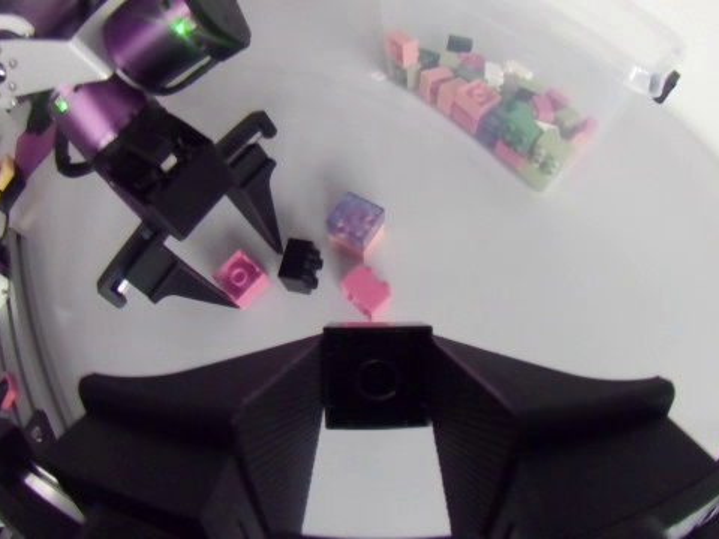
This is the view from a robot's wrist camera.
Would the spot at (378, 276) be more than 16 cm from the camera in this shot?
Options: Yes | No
Yes
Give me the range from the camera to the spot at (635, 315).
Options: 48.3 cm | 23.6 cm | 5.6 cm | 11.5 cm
23.6 cm
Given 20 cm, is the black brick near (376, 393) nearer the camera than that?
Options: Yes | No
Yes
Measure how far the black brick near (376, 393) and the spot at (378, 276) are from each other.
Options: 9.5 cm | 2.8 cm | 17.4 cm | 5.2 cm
17.4 cm
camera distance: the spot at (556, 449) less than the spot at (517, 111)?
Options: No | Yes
Yes
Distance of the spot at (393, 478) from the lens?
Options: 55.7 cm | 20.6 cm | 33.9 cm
20.6 cm
